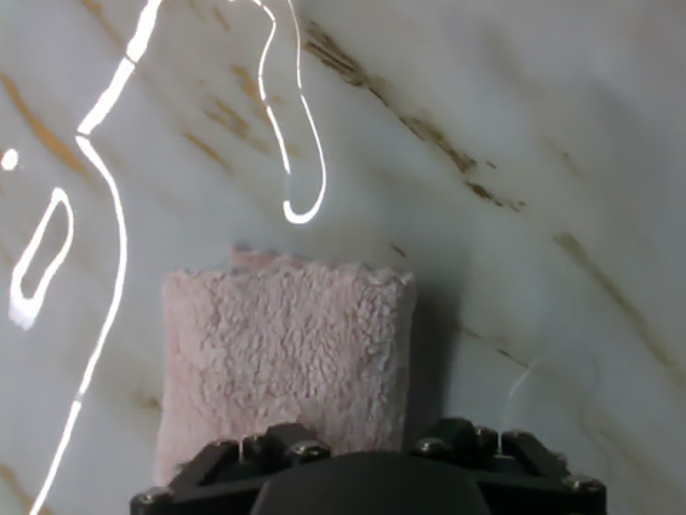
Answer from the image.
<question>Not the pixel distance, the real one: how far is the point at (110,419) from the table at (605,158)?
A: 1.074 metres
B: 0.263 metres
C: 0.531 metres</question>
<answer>B: 0.263 metres</answer>
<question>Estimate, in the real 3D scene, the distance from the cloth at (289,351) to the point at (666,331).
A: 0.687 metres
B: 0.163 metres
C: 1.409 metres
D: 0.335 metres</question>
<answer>B: 0.163 metres</answer>
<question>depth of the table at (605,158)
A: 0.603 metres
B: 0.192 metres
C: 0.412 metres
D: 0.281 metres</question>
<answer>D: 0.281 metres</answer>
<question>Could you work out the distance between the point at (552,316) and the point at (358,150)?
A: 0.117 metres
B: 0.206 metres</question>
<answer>A: 0.117 metres</answer>
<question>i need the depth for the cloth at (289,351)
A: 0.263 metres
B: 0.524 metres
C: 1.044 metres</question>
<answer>A: 0.263 metres</answer>
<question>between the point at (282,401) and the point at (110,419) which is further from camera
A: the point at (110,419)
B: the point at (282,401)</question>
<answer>A: the point at (110,419)</answer>
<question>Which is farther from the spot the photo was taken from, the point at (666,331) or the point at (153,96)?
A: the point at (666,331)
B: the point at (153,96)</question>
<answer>B: the point at (153,96)</answer>
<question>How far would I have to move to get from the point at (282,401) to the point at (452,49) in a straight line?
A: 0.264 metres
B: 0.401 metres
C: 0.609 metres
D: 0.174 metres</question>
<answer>D: 0.174 metres</answer>
